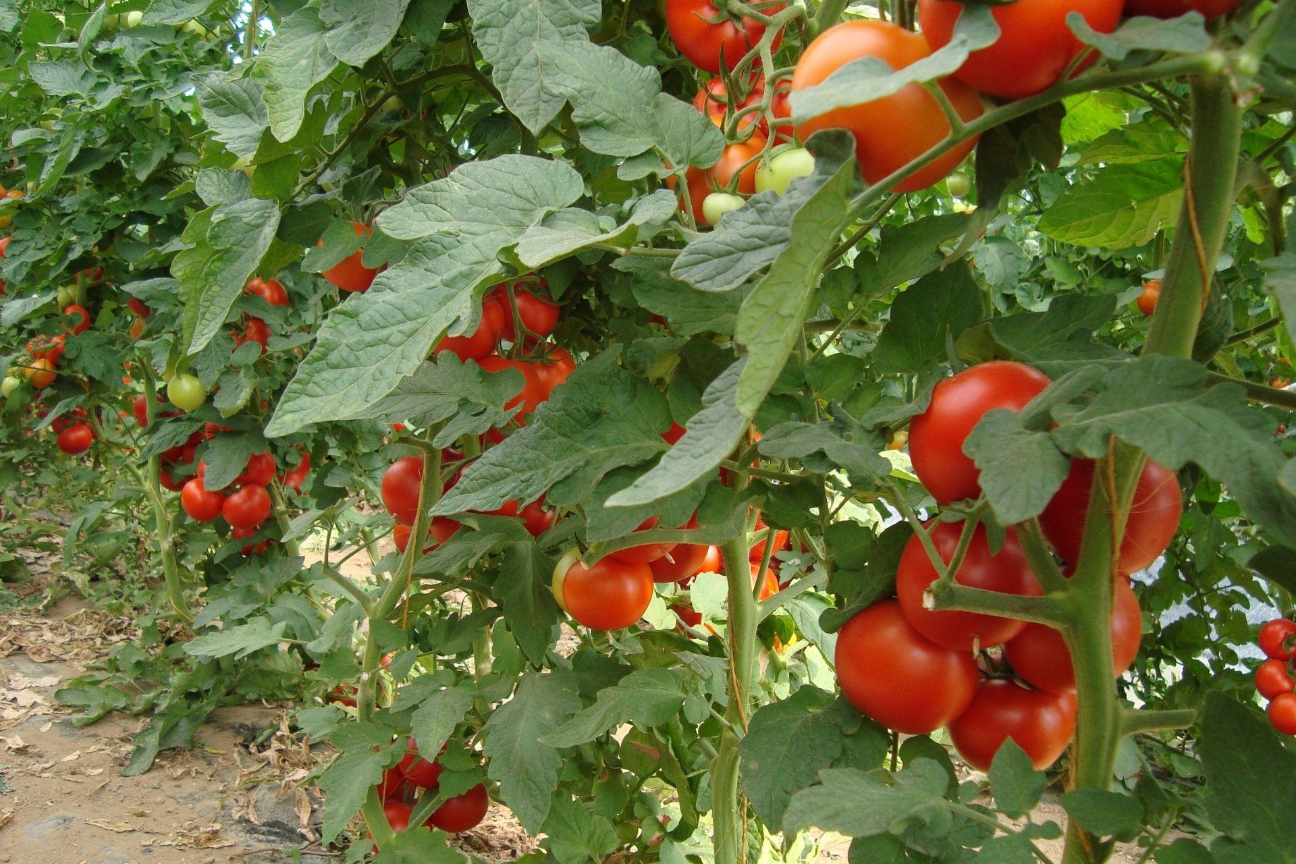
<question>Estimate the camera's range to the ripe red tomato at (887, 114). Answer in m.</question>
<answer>0.488 m</answer>
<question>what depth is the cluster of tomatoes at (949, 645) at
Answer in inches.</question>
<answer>23.9 in</answer>
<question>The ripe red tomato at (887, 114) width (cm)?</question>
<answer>8.3 cm</answer>
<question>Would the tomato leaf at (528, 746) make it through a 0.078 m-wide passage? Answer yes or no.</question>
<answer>Yes</answer>
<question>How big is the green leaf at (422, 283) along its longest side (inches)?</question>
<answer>7.2 in</answer>
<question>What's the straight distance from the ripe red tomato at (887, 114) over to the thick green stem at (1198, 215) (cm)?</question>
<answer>13.8 cm</answer>
